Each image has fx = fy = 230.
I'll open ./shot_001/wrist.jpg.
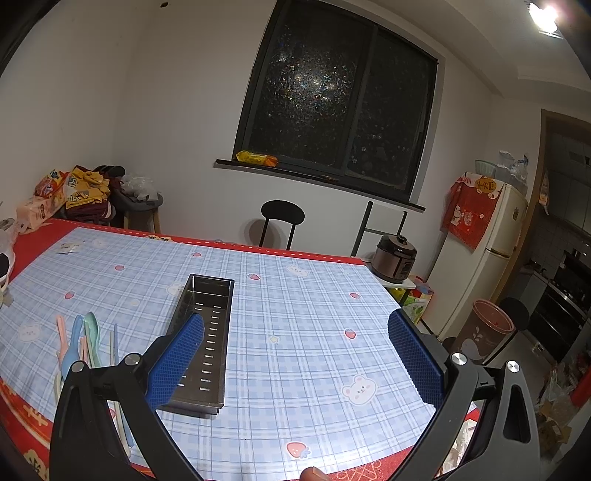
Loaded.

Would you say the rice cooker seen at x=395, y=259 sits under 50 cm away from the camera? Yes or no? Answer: no
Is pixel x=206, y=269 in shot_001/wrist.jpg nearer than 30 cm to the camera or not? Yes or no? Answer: no
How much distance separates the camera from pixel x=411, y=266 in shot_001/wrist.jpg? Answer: 133 cm from the camera.
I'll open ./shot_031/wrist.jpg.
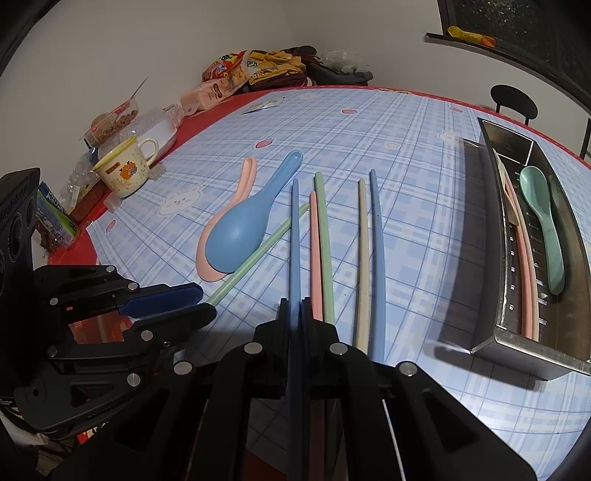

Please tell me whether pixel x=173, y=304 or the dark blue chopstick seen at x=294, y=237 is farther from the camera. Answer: It's the dark blue chopstick seen at x=294, y=237.
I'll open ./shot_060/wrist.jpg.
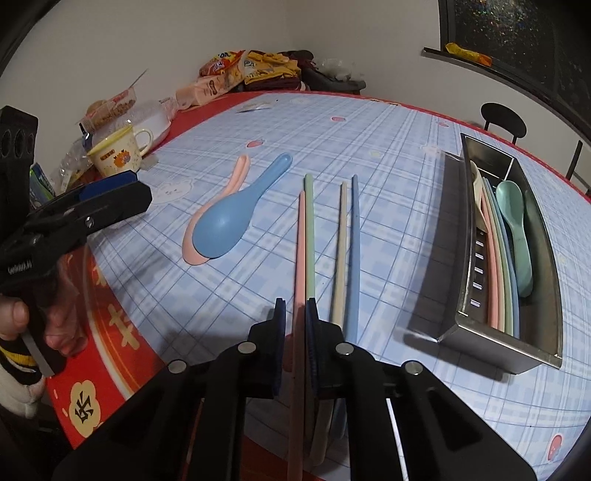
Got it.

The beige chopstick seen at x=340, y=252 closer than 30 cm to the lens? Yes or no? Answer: yes
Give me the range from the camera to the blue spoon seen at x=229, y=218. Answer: That's 18 cm.
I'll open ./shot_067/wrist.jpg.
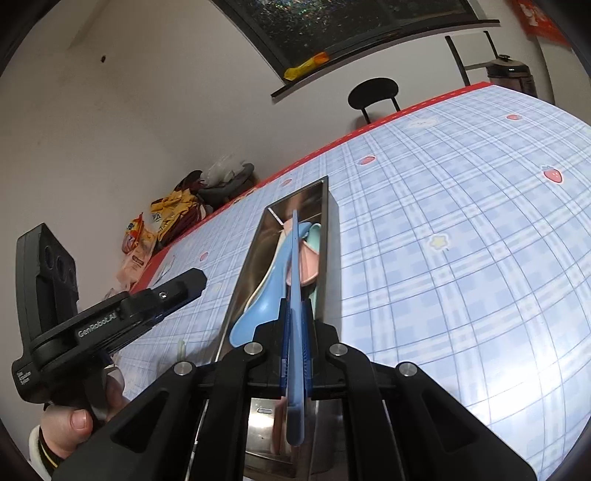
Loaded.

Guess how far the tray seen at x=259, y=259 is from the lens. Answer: Roughly 23 cm.
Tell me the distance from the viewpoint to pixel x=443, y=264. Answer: 14 cm.
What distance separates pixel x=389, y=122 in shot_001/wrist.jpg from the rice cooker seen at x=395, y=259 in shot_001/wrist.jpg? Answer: Straight line: 103 cm.
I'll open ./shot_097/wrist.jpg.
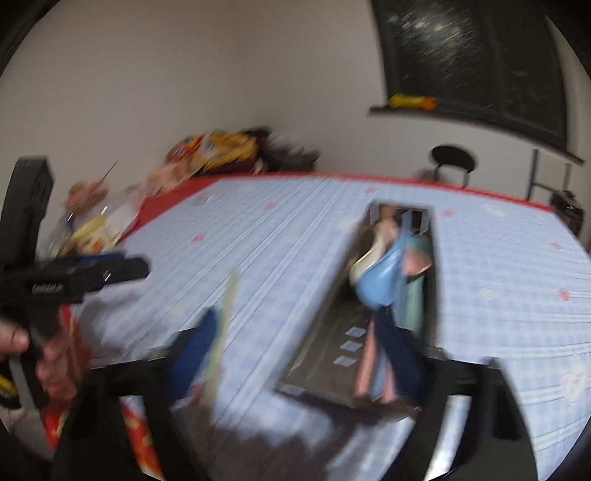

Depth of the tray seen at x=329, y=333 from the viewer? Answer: Close to 19 cm.
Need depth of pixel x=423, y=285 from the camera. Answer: Estimated at 19 cm.
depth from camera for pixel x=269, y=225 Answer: About 39 cm from the camera.
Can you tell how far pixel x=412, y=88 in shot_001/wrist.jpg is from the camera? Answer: 132 cm or so.
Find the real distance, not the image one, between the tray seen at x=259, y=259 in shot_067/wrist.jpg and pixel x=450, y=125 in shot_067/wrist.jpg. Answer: My estimate is 34 cm.
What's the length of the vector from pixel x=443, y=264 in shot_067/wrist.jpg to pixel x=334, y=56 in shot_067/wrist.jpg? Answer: ~121 cm
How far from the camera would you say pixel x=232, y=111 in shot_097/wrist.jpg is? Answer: Pixel x=232, y=111 in shot_097/wrist.jpg sits about 114 cm away.
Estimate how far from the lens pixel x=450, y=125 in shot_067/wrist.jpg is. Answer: The depth is 25 cm.
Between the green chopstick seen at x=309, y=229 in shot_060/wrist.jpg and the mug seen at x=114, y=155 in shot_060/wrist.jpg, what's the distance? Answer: It comes to 35 cm.
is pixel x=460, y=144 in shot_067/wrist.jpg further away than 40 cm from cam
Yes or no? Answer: no
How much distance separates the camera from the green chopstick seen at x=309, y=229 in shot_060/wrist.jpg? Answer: Its depth is about 18 cm.
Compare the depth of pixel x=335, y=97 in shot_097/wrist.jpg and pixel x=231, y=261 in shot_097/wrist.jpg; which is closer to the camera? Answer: Pixel x=231, y=261 in shot_097/wrist.jpg is nearer the lens.
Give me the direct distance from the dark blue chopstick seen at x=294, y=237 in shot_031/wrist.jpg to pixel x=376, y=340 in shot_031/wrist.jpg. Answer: About 9 cm.
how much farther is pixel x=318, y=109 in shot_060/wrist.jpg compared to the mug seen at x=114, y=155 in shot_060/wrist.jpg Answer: Pixel x=318, y=109 in shot_060/wrist.jpg is farther by 14 cm.
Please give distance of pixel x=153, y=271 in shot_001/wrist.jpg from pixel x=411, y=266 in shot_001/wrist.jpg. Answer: Looks like 139 cm.
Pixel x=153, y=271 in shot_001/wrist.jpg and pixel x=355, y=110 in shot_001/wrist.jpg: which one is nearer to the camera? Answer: Should be pixel x=153, y=271 in shot_001/wrist.jpg.
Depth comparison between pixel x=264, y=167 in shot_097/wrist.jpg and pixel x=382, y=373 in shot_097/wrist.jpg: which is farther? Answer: Pixel x=264, y=167 in shot_097/wrist.jpg is deeper.
